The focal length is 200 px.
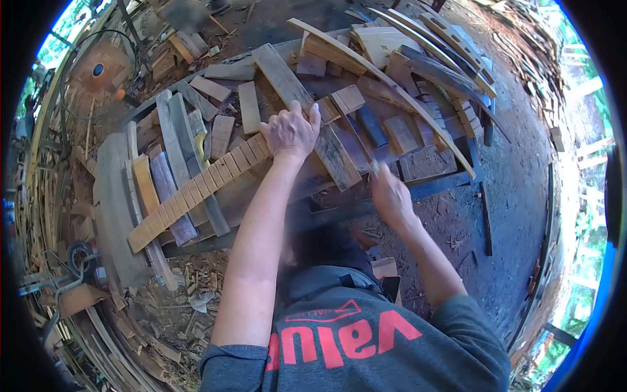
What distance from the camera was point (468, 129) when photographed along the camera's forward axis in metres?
0.418

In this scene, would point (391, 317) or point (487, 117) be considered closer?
point (391, 317)

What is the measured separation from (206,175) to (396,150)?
417 mm

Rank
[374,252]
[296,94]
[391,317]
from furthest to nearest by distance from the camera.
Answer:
[374,252]
[296,94]
[391,317]

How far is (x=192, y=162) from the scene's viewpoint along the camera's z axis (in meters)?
0.384

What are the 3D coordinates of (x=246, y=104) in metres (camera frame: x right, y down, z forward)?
(-0.154, -0.210, 0.406)

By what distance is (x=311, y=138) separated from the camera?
353mm

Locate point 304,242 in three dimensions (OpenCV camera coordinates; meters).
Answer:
(-0.022, 0.114, 0.491)

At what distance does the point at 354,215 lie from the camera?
1.443 feet

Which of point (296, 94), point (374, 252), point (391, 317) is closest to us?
point (391, 317)

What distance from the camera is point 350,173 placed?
1.324ft

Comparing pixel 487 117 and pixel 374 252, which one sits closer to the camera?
pixel 487 117

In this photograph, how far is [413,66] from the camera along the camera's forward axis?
1.154 feet

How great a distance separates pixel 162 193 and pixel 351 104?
46.7cm

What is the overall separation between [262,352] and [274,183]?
0.236 m

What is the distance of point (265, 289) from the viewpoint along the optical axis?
0.796 feet

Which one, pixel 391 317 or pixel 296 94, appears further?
pixel 296 94

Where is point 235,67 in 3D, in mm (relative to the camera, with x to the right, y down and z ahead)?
(-199, -329, 405)

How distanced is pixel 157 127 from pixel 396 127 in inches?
24.71

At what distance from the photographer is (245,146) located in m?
0.364

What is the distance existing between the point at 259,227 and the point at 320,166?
0.213 m

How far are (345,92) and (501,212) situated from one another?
1676 mm

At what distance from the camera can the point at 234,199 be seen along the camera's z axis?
1.387ft
